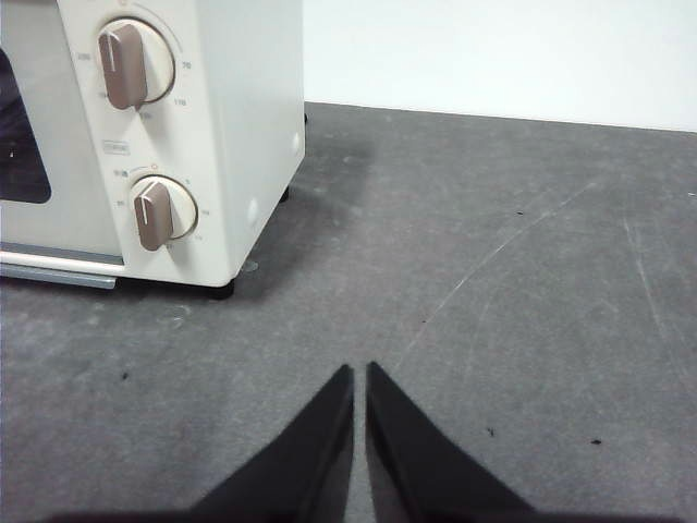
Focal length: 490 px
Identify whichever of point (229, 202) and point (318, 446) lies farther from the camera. Point (229, 202)
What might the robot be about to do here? It isn't clear, but it may be about to work with the appliance at the left.
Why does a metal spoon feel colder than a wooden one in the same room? Metal conducts heat away from your hand faster than wood does.
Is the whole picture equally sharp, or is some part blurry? The dark gripper tips at the bottom are blurry, while most of the rest is fairly clear.
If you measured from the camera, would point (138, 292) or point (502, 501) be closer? Point (502, 501)
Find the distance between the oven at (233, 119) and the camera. Roughly 26 cm
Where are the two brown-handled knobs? On the front of the white appliance
